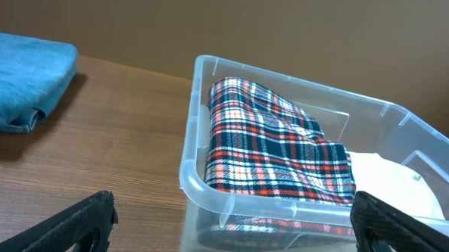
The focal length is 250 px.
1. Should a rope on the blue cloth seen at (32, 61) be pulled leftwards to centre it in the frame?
no
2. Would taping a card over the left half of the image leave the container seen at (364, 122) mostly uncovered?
yes
